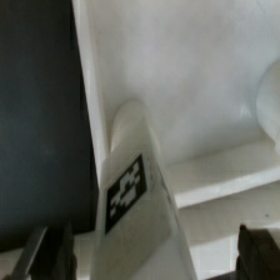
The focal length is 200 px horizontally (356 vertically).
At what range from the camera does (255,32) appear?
14.7cm

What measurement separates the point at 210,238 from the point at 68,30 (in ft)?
0.439

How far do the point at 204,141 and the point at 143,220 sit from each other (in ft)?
0.339

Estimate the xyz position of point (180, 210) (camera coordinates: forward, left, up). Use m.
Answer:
(0.167, -0.033, -0.035)

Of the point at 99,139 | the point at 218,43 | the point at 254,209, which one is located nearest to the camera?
the point at 99,139

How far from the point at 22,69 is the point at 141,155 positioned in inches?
3.72

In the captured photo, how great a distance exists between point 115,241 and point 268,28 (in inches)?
5.64

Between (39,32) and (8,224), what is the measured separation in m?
0.093

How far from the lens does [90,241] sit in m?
0.162

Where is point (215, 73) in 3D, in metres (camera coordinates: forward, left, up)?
(0.150, -0.056, 0.028)

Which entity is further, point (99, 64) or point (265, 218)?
point (265, 218)

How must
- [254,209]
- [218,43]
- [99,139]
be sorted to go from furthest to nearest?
1. [254,209]
2. [218,43]
3. [99,139]

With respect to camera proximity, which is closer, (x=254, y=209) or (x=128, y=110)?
(x=128, y=110)

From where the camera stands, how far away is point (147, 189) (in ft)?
0.266

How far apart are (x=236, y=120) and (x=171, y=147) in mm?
54

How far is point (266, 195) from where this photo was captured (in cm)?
17.0

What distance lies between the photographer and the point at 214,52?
0.480 feet

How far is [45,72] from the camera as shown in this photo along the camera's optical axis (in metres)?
0.137

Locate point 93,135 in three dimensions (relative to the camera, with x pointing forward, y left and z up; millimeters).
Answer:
(120, 30, 1)

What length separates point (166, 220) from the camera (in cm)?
6.6

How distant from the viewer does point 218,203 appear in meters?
0.169

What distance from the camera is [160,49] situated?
0.463 feet

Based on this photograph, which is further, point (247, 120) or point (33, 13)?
point (247, 120)
